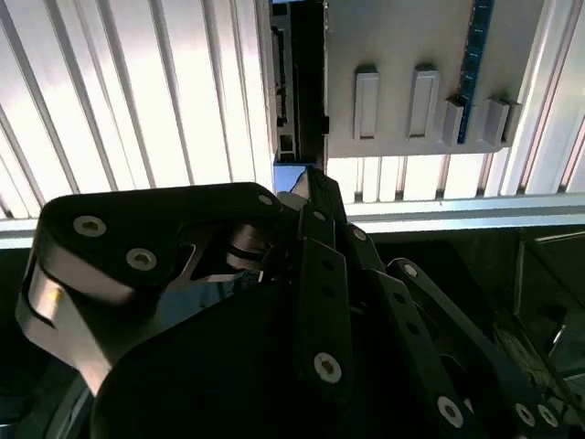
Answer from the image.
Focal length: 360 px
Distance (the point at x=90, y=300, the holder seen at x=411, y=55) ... 28.4 centimetres.
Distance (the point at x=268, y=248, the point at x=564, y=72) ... 31.9 centimetres.
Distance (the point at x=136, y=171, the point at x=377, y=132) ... 22.6 centimetres.
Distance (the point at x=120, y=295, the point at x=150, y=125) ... 28.4 centimetres.
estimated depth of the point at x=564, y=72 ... 29.2 centimetres.
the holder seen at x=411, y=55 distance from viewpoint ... 27.8 centimetres.
